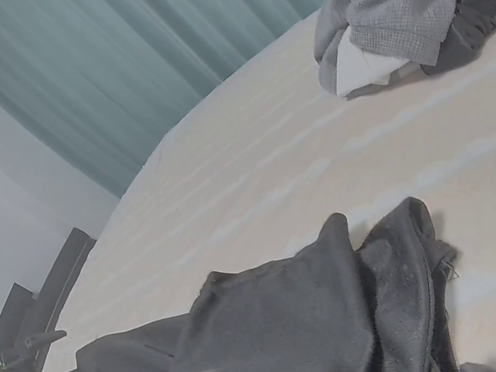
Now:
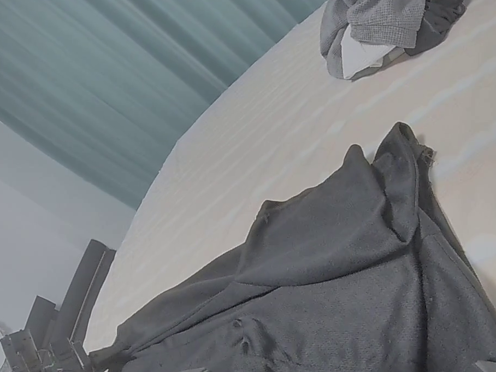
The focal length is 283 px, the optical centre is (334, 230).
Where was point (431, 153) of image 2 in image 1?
[453, 256]
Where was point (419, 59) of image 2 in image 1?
[441, 82]
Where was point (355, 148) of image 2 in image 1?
[338, 219]
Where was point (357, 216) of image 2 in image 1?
[324, 354]
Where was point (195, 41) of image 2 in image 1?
[193, 31]
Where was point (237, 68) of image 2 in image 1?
[234, 63]
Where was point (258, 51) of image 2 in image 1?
[258, 47]
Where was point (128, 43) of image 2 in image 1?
[123, 28]
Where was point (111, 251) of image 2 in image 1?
[92, 242]
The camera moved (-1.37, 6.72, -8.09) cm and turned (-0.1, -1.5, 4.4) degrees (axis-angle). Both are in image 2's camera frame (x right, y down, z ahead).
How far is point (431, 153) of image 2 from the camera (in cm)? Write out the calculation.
In image 1: (453, 256)
Lens distortion: too large to triangulate
Depth by eye ≈ 21.0 cm
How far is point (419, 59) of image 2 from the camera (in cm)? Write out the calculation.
In image 1: (441, 82)
Lens distortion: too large to triangulate
Depth by eye ≈ 29.3 cm
